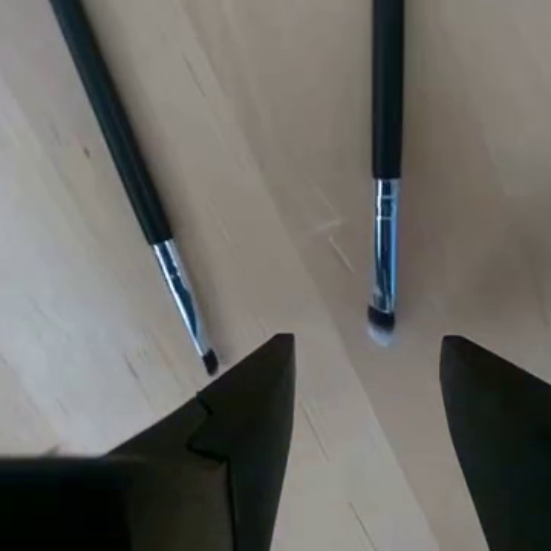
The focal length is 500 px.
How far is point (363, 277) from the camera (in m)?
0.117
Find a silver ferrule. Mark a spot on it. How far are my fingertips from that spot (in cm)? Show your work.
Where the fingertips would meet: pixel (375, 357), depth ~ 10.9 cm
Silver ferrule: pixel (167, 253), depth ~ 12.0 cm
Forward = object depth - fingertip depth = 12.0 - 10.9 = 1.1 cm
Right of the fingertips ~ -4.9 cm
Down from the fingertips ~ -2.3 cm
Total distance = sqrt(forward**2 + right**2 + down**2) = sqrt(1.1**2 + (-4.9)**2 + (-2.3)**2) = 5.5 cm
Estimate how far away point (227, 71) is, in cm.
10.6
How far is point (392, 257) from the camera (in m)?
0.113
